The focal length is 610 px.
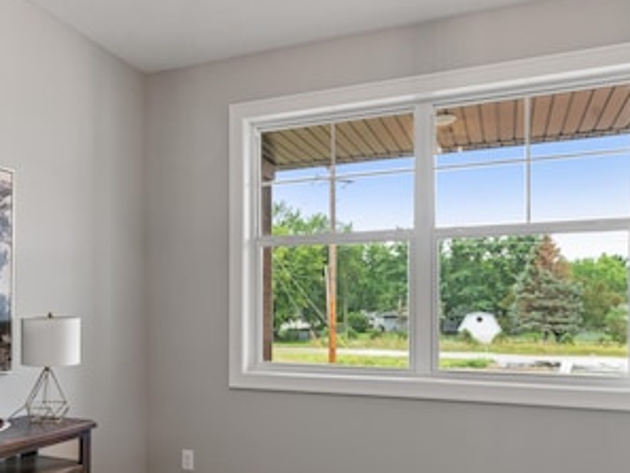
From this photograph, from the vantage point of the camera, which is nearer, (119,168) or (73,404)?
(73,404)

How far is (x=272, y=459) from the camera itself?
344cm

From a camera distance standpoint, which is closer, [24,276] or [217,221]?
[24,276]

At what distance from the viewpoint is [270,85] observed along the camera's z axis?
372 cm

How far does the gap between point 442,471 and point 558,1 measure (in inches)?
94.5

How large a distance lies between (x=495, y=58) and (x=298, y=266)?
1.50m

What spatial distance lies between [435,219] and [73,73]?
2.13 m

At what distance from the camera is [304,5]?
3216mm

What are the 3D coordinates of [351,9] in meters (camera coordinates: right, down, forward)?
(0.15, -1.13, 3.29)

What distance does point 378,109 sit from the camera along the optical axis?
11.9ft

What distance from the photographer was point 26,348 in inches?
97.8

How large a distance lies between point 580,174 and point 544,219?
266mm

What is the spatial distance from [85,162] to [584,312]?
8.92ft

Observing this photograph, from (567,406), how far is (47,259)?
2661 mm

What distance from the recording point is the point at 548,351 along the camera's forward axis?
3.22m

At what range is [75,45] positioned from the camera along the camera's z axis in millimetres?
3326

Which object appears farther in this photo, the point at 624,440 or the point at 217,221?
the point at 217,221

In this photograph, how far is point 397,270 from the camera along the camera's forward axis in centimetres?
349

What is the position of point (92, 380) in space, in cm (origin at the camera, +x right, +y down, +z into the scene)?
(-126, 82, 324)

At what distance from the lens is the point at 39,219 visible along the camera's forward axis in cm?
295

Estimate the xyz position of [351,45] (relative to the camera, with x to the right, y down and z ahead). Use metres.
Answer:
(0.17, -1.04, 3.60)
